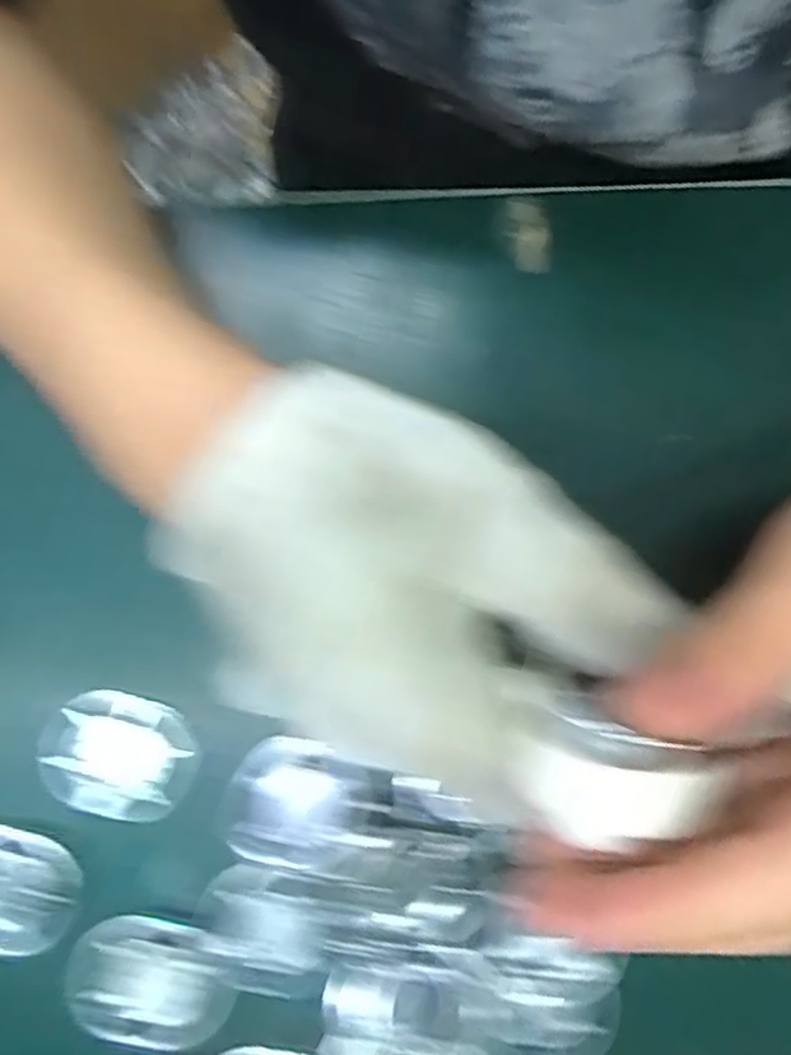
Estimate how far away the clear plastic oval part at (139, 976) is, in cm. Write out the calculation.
Edges: (64, 994), (237, 994)
Actual size ≈ 5.5 cm
Apparent size = 237 − 64 = 173 px
Focal length ≈ 820 px
Distance from the camera = focal length × actual size ÷ apparent size = 820 × 5.5 ÷ 173 = 26.1 cm
